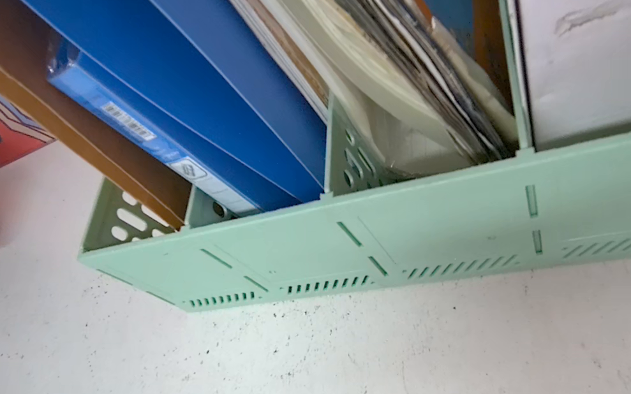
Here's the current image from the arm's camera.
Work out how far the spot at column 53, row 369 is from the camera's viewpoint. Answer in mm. 374 millimetres
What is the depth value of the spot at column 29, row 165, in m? 0.593 metres
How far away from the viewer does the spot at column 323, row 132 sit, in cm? 23.6 centimetres
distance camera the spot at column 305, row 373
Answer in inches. 9.9 inches
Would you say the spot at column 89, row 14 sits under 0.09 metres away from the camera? No
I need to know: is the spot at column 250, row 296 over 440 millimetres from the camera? No
